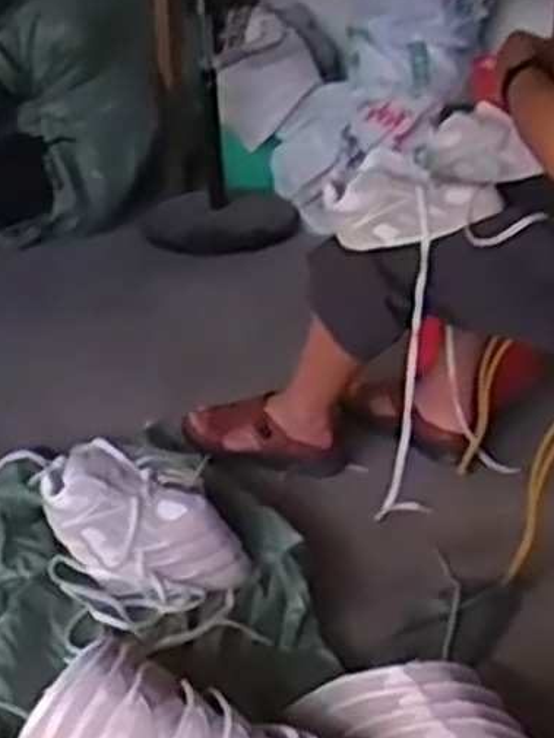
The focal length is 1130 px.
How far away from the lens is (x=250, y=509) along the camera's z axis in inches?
66.72

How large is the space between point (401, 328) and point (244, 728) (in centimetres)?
79.2

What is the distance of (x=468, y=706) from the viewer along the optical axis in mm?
1124

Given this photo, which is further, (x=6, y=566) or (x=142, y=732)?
(x=6, y=566)

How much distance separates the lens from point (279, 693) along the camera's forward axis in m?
1.420

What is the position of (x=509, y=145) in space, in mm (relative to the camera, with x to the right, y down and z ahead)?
(366, -349, 1815)

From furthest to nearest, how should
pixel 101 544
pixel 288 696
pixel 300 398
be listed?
1. pixel 300 398
2. pixel 101 544
3. pixel 288 696

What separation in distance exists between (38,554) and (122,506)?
15.9 cm

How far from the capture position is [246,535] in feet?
5.607

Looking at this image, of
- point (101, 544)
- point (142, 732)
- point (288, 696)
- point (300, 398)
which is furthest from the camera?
point (300, 398)

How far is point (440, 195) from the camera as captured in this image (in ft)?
5.299

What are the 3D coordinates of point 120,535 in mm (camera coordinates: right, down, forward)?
(-219, 233, 1561)

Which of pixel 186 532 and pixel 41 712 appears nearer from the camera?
pixel 41 712

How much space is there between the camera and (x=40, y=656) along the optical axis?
138.2 centimetres

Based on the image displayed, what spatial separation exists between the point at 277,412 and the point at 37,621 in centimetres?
63.0

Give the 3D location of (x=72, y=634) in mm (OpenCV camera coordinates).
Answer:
(-264, 343, 1428)

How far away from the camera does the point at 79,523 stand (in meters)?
1.553

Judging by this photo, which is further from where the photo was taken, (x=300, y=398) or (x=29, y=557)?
(x=300, y=398)

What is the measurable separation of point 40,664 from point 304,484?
0.777 meters

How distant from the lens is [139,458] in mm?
1848

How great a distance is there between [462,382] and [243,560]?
1.638 feet

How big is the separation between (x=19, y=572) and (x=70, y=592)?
0.102m

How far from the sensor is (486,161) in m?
1.756
